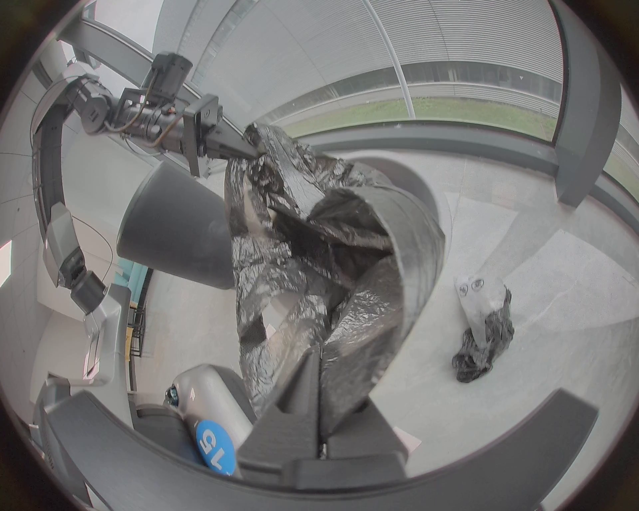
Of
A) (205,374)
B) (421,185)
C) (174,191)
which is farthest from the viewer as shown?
(174,191)

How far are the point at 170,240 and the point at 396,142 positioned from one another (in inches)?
27.84

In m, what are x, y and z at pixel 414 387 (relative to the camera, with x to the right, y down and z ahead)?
(0.183, 0.248, 0.251)

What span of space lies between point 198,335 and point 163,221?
66.9 cm

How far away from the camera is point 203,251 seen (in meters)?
0.451

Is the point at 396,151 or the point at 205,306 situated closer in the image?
the point at 396,151

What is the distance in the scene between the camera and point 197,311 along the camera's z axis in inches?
31.90

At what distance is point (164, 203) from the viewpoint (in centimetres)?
34.2

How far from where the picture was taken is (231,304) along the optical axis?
641 millimetres

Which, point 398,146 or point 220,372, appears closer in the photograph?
point 220,372

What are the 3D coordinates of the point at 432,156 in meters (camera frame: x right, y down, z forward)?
(0.319, -0.278, 0.382)

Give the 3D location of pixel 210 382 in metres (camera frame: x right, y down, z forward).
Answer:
(-0.199, 0.231, 0.241)

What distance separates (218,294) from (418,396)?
822mm

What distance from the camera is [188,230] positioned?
15.87 inches

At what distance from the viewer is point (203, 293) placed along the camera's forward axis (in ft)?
2.716

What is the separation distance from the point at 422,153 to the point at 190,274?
79.6 cm

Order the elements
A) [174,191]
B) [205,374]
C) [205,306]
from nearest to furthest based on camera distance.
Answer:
[205,374]
[174,191]
[205,306]

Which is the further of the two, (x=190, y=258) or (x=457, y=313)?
(x=190, y=258)

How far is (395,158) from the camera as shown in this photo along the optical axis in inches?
6.79

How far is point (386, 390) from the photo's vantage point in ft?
0.903

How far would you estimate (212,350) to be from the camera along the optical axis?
62.9 cm

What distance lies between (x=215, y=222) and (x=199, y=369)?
389mm

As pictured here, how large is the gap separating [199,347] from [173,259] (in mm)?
566
